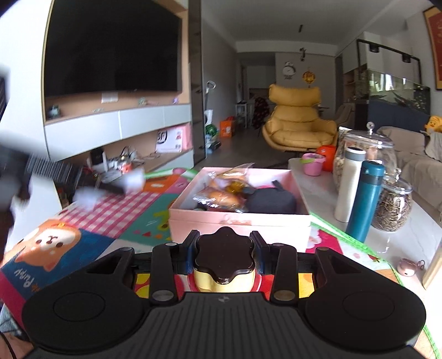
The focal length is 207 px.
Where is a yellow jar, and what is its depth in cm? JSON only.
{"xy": [224, 265], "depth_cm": 9.6}
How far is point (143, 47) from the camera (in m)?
1.355
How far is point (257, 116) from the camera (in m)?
3.942
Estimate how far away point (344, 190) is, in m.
0.523
